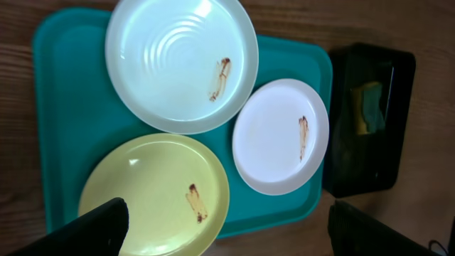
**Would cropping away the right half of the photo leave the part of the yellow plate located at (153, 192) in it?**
yes

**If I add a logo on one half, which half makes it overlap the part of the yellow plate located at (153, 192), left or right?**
left

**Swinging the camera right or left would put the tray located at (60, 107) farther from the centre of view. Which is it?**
right

